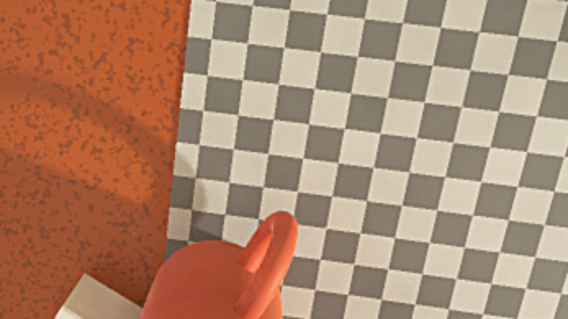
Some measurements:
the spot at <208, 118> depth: 10.3 inches
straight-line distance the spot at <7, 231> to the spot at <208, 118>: 4.7 inches
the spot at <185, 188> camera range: 10.5 inches
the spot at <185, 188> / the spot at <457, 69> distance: 5.2 inches
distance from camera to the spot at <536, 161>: 10.8 inches
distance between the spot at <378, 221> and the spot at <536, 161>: 2.9 inches
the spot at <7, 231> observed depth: 10.6 inches
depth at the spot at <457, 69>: 10.3 inches
